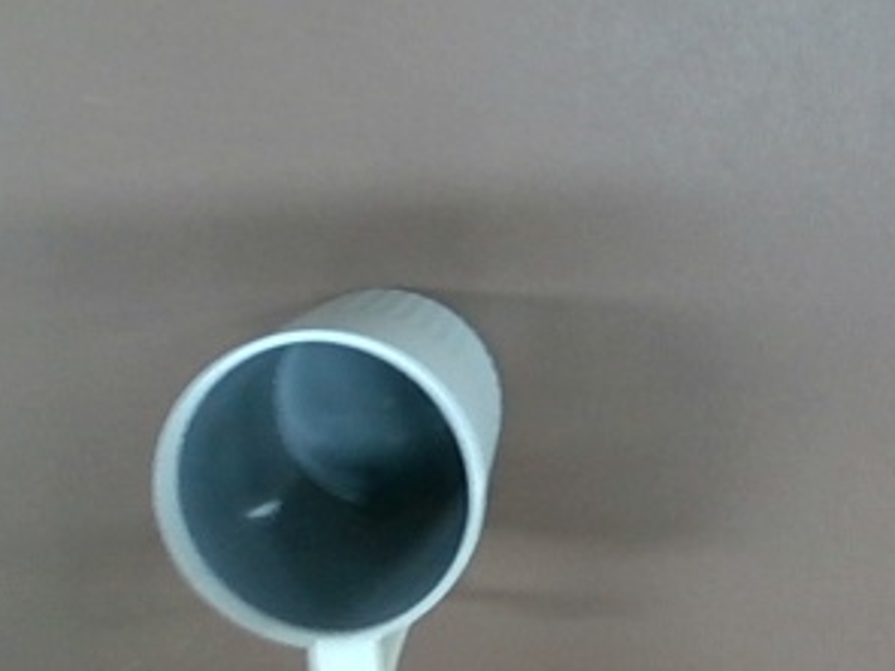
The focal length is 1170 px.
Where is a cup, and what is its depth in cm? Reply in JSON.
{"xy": [322, 470], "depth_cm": 39.2}
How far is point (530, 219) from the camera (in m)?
0.38
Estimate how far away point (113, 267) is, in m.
0.39
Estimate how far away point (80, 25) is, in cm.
37.2
